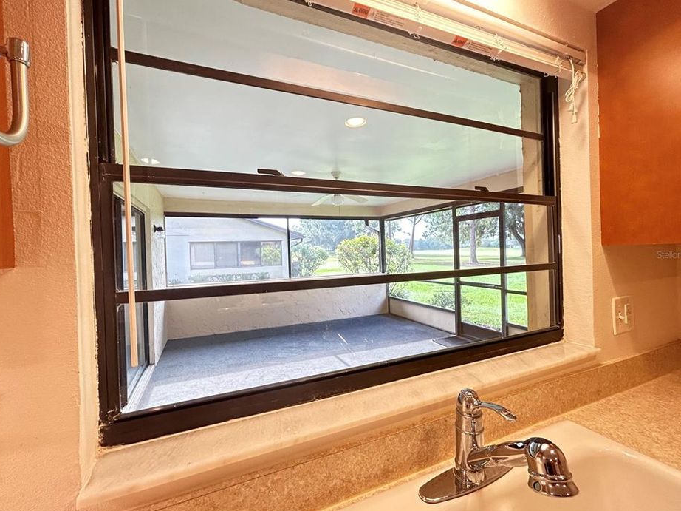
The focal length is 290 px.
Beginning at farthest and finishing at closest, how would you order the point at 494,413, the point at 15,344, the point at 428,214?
the point at 428,214
the point at 494,413
the point at 15,344

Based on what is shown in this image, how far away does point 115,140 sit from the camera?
58cm

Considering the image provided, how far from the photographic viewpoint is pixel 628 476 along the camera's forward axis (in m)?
0.69

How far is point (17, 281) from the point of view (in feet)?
1.47

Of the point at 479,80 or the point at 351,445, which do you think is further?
the point at 479,80

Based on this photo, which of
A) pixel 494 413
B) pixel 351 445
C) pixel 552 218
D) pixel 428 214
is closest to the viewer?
pixel 351 445

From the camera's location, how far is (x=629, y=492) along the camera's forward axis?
2.23ft

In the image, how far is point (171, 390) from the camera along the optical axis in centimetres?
78

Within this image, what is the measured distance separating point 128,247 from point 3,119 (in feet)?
0.80

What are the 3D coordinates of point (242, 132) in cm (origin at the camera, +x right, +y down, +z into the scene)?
(-40, -50, 119)

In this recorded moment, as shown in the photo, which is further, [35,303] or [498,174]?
[498,174]

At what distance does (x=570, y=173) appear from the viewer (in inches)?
39.1

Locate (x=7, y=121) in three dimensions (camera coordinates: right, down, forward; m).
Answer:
(-0.50, -0.20, 0.45)

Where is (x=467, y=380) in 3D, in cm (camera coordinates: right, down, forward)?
(33, 33, 76)

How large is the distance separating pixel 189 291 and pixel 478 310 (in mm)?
1973

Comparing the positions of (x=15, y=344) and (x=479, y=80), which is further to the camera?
(x=479, y=80)

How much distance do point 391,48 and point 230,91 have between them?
0.56 metres

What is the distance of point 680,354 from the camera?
3.68 feet

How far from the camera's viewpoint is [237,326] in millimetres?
1494

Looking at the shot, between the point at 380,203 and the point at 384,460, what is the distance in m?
0.95

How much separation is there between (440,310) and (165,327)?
2.06 meters

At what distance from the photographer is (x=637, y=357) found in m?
1.02

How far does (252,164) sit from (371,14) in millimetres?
526
